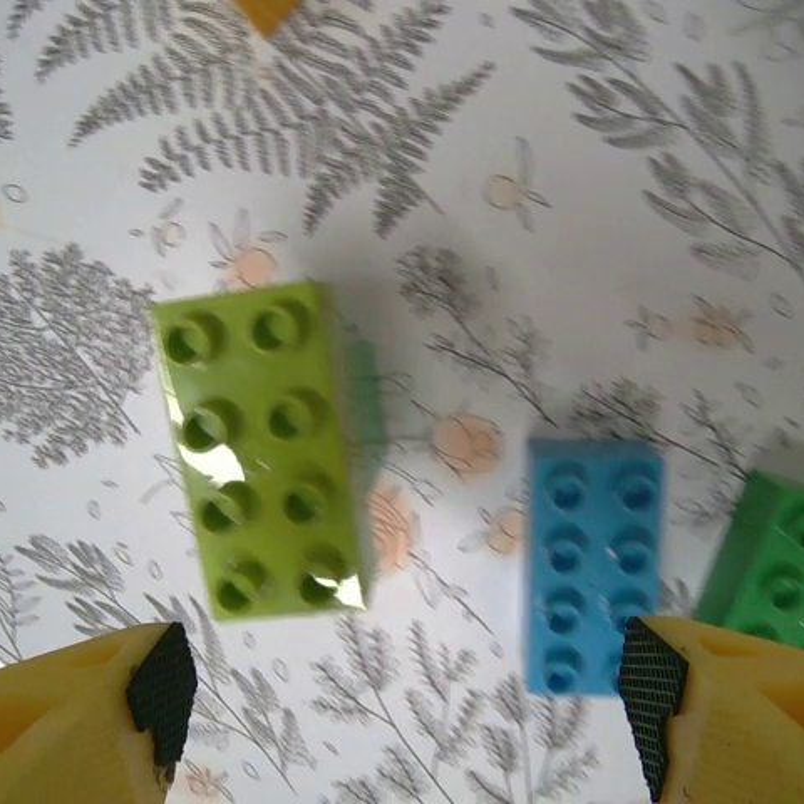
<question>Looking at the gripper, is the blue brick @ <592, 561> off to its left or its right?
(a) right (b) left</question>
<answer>(a) right</answer>
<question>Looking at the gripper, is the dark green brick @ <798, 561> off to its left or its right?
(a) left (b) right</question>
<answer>(b) right</answer>
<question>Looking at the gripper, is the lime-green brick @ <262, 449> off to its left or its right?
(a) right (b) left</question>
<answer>(b) left</answer>
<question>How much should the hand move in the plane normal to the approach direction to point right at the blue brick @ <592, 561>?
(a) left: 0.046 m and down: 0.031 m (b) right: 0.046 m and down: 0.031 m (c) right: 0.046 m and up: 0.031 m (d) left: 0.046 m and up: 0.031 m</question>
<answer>(b) right: 0.046 m and down: 0.031 m</answer>
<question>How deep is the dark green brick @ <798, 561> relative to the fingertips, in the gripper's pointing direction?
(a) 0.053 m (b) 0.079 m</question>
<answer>(a) 0.053 m</answer>
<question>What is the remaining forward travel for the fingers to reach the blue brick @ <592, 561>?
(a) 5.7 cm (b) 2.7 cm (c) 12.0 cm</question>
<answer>(a) 5.7 cm</answer>
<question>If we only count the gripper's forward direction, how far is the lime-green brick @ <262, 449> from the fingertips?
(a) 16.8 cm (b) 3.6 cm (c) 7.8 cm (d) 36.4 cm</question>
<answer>(b) 3.6 cm</answer>
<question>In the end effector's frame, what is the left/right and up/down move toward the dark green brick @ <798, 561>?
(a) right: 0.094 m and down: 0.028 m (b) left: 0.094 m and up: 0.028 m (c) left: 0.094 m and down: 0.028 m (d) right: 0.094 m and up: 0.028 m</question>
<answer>(a) right: 0.094 m and down: 0.028 m</answer>
